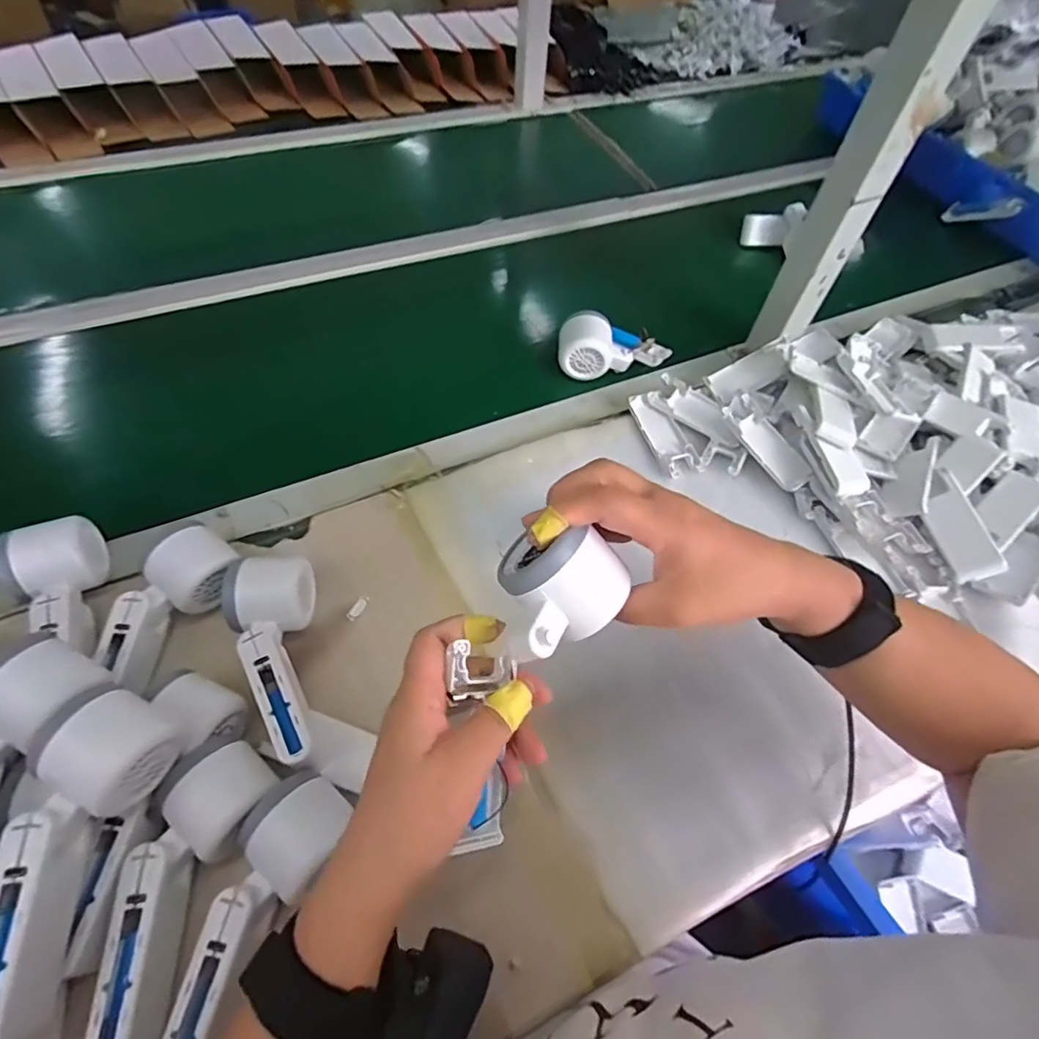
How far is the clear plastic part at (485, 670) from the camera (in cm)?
28.9
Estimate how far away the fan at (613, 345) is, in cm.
64.2
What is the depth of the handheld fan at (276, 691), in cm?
41.6
